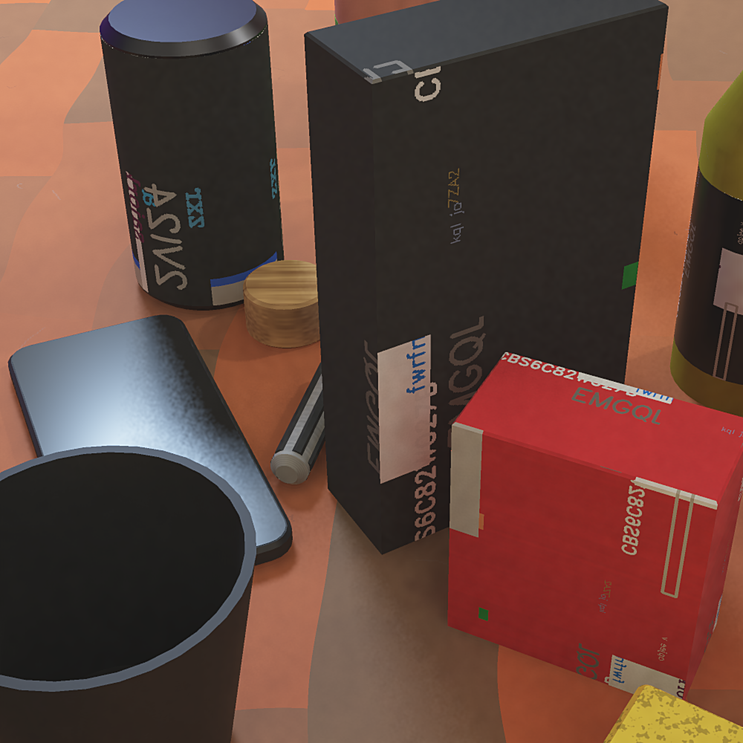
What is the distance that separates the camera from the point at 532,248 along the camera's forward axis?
1.357 ft

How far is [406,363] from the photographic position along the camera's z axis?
412 mm

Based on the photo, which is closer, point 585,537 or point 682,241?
point 585,537

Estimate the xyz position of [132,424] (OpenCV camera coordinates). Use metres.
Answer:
(-0.090, 0.020, 0.502)

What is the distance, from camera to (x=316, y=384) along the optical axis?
0.509 meters

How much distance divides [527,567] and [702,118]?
393 millimetres

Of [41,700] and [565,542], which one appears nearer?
[41,700]

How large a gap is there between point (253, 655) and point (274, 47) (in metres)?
0.473

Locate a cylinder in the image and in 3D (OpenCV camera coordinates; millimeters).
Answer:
(282, 304), at (-36, -27, 540)

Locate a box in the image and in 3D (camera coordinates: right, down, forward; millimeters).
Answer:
(591, 523), at (62, 42, 374)

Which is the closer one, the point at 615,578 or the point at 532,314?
the point at 615,578

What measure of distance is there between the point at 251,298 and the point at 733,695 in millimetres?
247

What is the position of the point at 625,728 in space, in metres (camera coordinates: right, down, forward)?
(0.067, 0.094, 0.352)

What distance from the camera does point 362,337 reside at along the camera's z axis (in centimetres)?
41.0

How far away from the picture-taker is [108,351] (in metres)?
0.540

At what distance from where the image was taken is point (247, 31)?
0.515 m

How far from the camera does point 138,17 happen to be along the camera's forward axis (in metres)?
0.523

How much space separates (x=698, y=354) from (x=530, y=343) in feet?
0.336

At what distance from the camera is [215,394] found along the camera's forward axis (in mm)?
516
